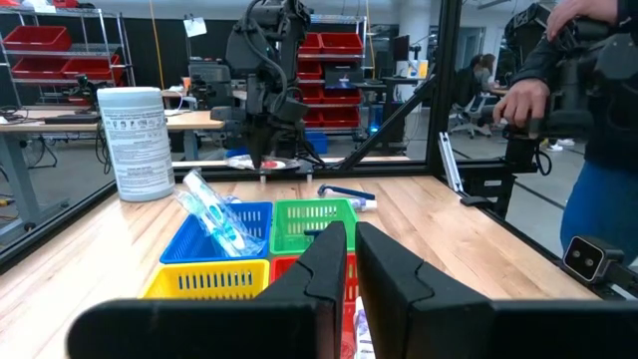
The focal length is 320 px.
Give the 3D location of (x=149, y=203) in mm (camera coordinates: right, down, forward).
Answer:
(-333, 40, 619)

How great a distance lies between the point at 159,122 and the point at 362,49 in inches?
140.95

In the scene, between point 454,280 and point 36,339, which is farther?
point 36,339

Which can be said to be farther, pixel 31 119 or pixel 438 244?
pixel 31 119

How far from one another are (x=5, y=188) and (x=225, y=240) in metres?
3.331

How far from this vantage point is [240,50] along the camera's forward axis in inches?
18.75

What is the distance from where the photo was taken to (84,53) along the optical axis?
349.9 cm

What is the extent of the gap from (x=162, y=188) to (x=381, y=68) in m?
3.751

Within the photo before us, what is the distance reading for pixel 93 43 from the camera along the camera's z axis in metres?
3.689

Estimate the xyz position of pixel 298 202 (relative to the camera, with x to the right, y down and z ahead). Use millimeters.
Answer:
(-35, 30, 490)

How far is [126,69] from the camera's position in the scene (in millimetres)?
3631

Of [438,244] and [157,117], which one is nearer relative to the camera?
[438,244]

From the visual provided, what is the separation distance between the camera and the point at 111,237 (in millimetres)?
496

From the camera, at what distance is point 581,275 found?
1.274 ft

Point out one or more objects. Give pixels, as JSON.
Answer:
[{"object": "person", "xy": [610, 150]}]

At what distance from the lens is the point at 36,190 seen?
113.24 inches

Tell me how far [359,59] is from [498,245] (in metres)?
3.658

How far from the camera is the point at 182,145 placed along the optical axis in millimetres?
2513
